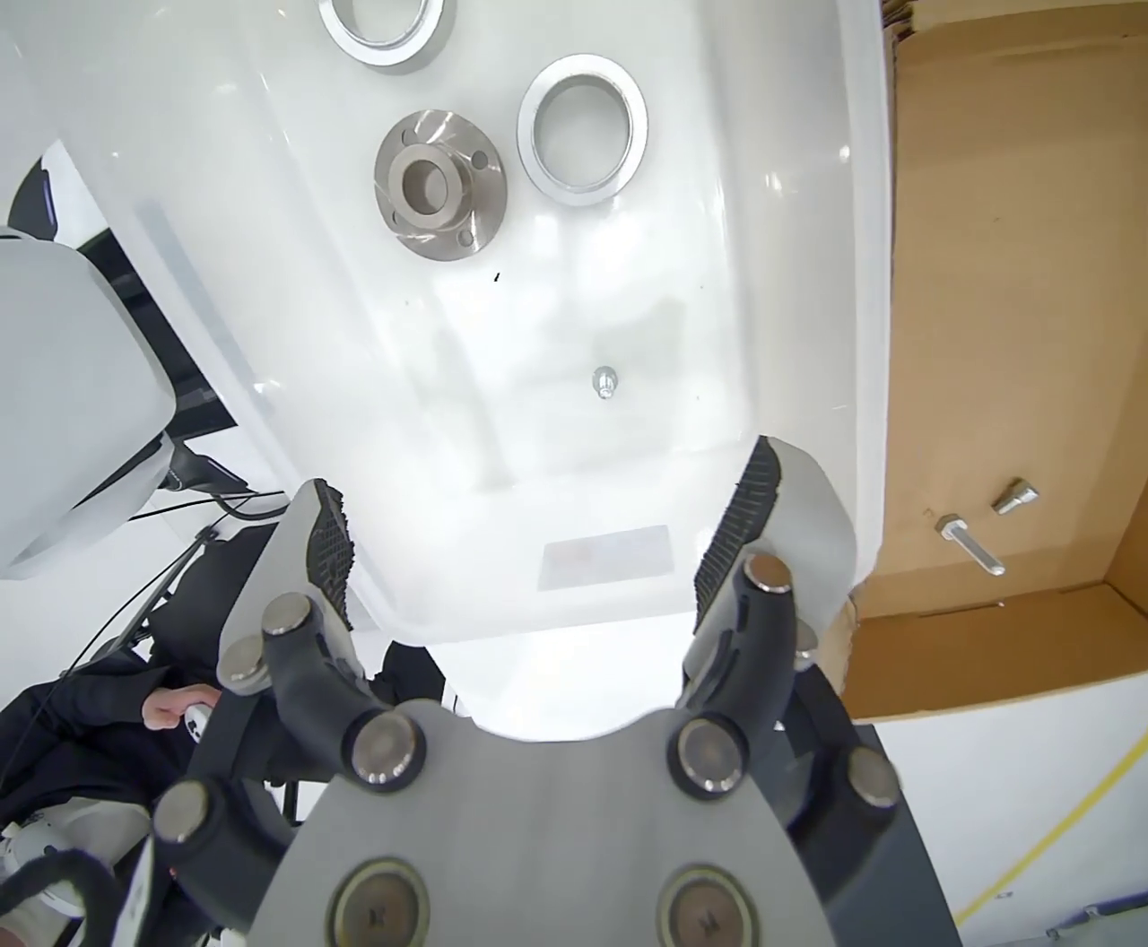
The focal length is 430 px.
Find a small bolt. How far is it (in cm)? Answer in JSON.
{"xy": [606, 383], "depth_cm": 21.3}
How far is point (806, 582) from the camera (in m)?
0.083
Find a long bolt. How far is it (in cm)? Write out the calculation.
Pixel: (969, 544)
Endpoints: (941, 516), (1000, 576)
Span in the image = √((1000 − 941)² + (576 − 516)²) = 84 px
True span ≈ 4.3 cm
Depth = focal length × true span / span in the image = 430 × 4.3 / 84 = 22.0 cm
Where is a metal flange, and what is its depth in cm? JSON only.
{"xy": [439, 183], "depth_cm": 16.7}
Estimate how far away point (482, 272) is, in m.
0.201
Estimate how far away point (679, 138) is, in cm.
16.4
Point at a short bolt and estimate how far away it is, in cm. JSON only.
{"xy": [1013, 496], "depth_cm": 21.6}
